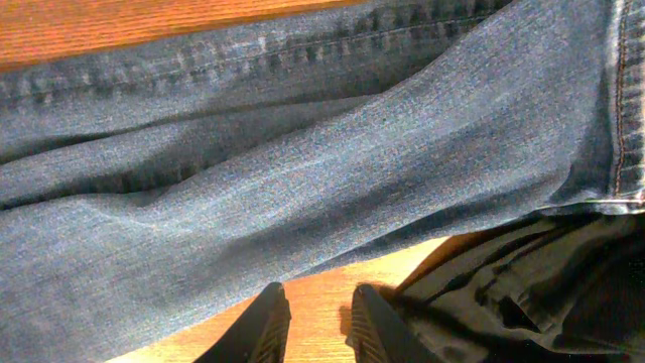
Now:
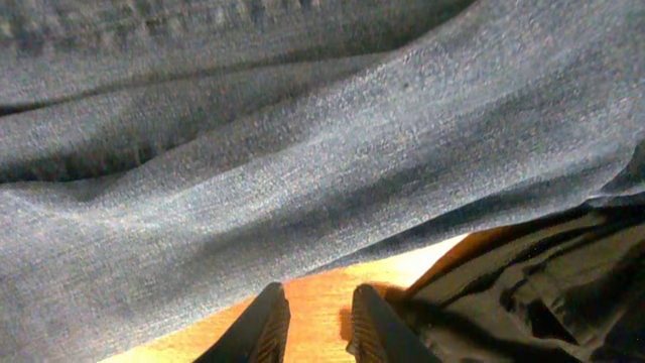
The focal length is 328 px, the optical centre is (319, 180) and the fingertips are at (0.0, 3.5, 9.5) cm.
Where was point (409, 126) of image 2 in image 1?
[392, 150]
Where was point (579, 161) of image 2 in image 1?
[527, 177]
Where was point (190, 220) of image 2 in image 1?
[218, 226]
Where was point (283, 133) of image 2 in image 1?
[296, 154]
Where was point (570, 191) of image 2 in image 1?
[522, 201]
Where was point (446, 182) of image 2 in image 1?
[421, 192]
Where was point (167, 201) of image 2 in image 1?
[203, 208]
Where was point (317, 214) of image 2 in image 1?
[321, 220]
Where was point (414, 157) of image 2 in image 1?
[397, 174]
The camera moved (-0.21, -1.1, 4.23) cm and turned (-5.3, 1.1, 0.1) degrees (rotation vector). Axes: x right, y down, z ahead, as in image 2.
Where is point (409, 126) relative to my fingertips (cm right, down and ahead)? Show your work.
In image 1: (392, 150)
Lens distortion: small
Corrected for the turn = (392, 150) rotated by (5.3, -1.1, -0.1) degrees = (386, 119)
Shift in x = 386 - 409 = -23 px
Pixels from centre = 386 - 319 = 67 px
Depth = (focal length * move right - pixels from centre * move ahead) / shift = (328 * (-0.21) - 67 * 4.23) / (-23) = (-68.88 - 283.41) / (-23) = -352.29 / (-23) = 15.3 cm
Right of the camera = (x - centre x) * depth / focal length = (409 - 319) * 15.3 / 328 = 4.2 cm
Down from the camera = (y - centre y) * depth / focal length = (126 - 180) * 15.3 / 328 = -2.5 cm
Offset = (right, down, depth) - fingertips = (4.2, -2.5, 15.3) - (0.0, 3.5, 9.5) = (4.2, -6.0, 5.8) cm
Between the fingers? no
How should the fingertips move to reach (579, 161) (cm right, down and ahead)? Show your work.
In image 1: (527, 177)
Lens distortion: small
Corrected for the turn = (527, 177) rotated by (5.3, -1.1, -0.1) degrees = (519, 146)
Shift in x = 519 - 579 = -60 px
Pixels from centre = 519 - 319 = 200 px
Depth = (focal length * move right - pixels from centre * move ahead) / shift = (328 * (-0.21) - 200 * 4.23) / (-60) = (-68.88 - 846) / (-60) = -914.88 / (-60) = 15.2 cm
Right of the camera: about 12.2 cm
Down from the camera: about -0.9 cm
Offset = (right, down, depth) - fingertips = (12.2, -0.9, 15.2) - (0.0, 3.5, 9.5) = (12.2, -4.4, 5.7) cm
Between the fingers? no
